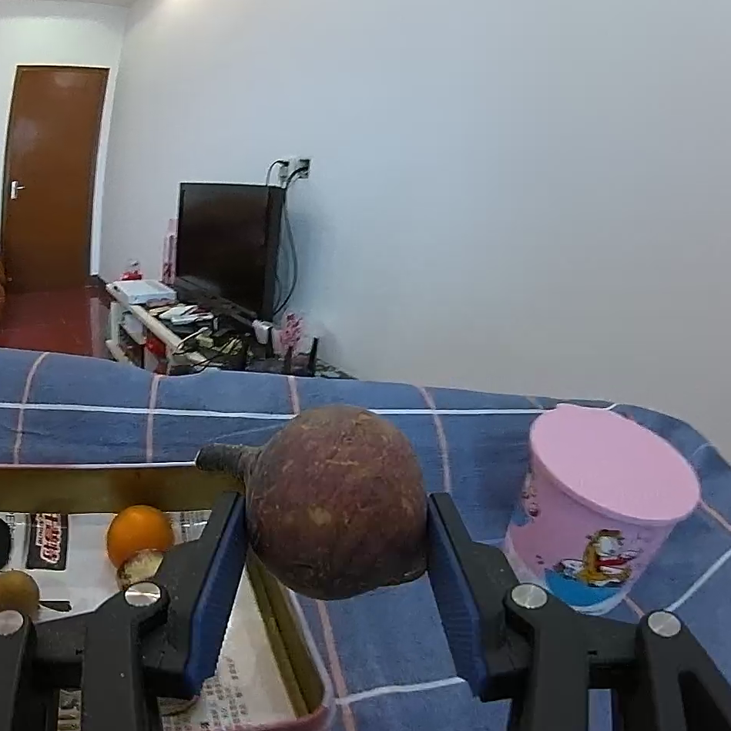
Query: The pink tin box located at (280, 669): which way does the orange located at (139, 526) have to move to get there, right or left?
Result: Right
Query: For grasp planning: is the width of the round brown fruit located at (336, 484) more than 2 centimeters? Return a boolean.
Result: True
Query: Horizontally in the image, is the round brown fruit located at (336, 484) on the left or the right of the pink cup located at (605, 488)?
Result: Left
